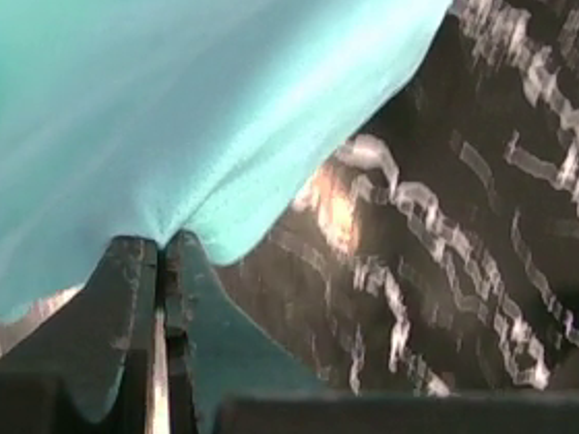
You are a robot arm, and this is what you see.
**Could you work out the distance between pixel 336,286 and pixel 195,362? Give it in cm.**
36.8 centimetres

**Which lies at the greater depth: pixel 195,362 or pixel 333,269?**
pixel 333,269

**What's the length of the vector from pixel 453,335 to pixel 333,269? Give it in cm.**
8.3 centimetres

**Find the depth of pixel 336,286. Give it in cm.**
45.3 centimetres

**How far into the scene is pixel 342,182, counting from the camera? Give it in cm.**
46.0 centimetres

